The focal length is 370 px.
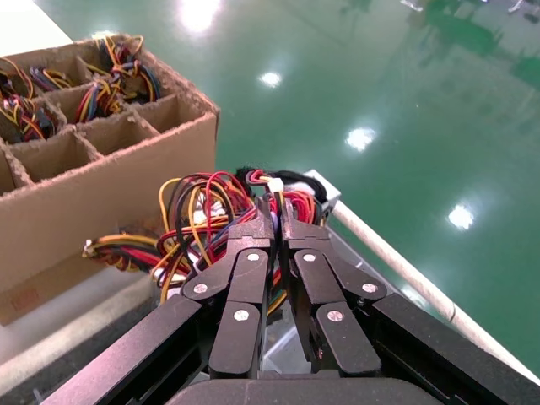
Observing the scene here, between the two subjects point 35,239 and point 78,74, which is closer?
point 35,239

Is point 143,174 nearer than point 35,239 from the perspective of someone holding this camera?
No

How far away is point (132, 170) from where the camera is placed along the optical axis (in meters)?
0.498

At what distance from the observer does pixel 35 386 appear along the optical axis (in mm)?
404

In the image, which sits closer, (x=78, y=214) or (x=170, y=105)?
(x=78, y=214)

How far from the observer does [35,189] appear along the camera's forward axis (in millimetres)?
404

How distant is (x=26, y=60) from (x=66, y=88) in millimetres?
79

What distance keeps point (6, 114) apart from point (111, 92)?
15.2cm

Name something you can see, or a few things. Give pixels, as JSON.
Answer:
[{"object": "wires", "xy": [203, 203]}]

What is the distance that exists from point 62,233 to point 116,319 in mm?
132

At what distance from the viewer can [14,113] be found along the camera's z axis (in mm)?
455

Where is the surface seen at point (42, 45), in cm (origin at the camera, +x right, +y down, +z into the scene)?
(-59.8, -41.4, 93.2)

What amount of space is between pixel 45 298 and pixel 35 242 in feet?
0.621

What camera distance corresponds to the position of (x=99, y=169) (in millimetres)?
454

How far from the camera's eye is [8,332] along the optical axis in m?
0.541

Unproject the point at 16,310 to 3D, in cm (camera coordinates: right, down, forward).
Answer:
(-39.0, 16.6, 54.0)

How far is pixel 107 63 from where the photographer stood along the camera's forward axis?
62.0 cm

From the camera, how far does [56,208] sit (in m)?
0.436
